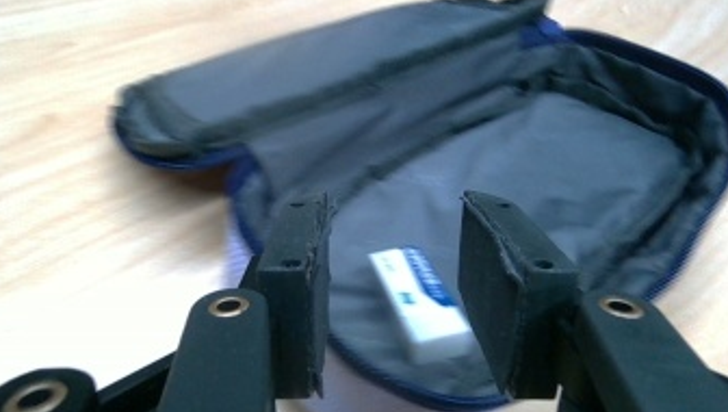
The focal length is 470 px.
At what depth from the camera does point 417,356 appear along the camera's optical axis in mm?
145

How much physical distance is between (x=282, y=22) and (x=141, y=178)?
0.490 ft

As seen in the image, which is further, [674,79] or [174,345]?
[674,79]

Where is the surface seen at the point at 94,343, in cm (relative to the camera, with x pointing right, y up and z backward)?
(-9.1, -4.6, -15.5)

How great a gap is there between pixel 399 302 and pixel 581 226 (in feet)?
0.294

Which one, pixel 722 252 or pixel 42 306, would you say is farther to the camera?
pixel 722 252

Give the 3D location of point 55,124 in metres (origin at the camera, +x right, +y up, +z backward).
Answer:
(-0.148, 0.039, -0.219)

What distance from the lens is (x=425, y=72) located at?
21.2 cm

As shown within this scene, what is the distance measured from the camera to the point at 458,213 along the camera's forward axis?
19.7 centimetres

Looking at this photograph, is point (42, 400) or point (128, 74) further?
point (128, 74)

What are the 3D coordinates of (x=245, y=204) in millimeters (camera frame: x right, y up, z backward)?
(-40, 0, -157)

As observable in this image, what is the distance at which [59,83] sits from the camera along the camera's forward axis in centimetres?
23.9

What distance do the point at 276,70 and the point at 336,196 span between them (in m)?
0.066

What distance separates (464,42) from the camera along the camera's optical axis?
8.57 inches

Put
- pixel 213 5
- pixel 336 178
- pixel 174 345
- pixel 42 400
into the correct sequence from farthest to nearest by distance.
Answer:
pixel 213 5 > pixel 336 178 > pixel 174 345 > pixel 42 400

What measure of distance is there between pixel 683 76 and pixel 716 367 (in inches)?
5.45

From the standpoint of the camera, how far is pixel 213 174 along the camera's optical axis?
0.687 feet

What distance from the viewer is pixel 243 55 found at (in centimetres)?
23.1

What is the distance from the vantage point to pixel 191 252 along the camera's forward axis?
0.597 ft

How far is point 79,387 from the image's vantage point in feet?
0.182

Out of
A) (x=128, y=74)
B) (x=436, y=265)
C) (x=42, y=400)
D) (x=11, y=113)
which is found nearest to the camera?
(x=42, y=400)

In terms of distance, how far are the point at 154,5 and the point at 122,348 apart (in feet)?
0.767

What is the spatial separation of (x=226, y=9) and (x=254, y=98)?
5.96 inches
